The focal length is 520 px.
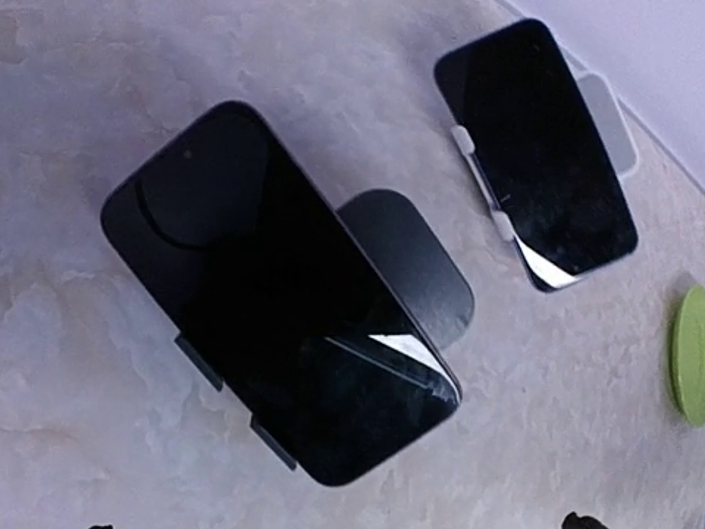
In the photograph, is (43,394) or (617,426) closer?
(43,394)

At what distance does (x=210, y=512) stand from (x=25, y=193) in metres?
0.150

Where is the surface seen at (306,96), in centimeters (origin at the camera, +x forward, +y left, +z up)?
(25.2, 2.3, 8.5)

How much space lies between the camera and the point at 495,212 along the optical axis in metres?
0.280

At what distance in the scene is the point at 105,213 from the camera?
171mm

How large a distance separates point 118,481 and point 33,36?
0.625 ft

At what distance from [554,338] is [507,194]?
4.68 inches

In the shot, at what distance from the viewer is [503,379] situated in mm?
300

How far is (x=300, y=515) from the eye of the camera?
8.52 inches

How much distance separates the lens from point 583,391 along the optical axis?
0.348 m

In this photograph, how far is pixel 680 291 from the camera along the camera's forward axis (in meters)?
0.478

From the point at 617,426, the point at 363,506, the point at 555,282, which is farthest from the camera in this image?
the point at 617,426

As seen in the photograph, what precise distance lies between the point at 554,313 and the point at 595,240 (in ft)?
0.262

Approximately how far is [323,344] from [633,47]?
42.5 cm

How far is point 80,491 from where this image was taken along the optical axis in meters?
0.167

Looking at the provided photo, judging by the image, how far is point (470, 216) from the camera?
303 mm

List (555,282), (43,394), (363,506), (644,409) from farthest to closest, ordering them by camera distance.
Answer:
(644,409) > (555,282) > (363,506) > (43,394)

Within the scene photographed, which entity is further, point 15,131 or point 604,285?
point 604,285

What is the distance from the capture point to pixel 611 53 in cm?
42.8

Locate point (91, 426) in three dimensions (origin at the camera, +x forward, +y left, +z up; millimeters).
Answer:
(175, 100, -61)

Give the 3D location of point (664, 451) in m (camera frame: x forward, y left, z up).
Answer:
(0.424, -0.310, -0.178)

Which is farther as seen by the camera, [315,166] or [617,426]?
[617,426]

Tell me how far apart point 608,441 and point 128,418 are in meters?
0.352
